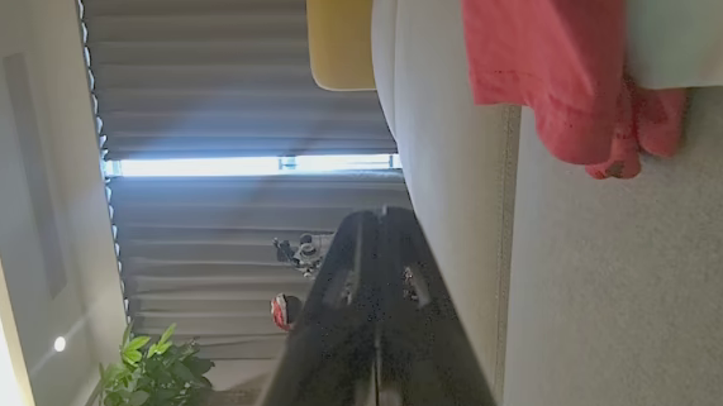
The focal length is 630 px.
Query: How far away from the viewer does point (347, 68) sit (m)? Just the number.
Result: 3.035
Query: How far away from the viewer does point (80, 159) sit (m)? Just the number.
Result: 3.999
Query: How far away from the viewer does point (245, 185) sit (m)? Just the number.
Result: 4.122
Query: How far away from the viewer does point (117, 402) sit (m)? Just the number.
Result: 3.635
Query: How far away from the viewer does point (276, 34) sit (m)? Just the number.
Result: 3.793
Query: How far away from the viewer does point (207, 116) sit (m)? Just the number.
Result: 3.962
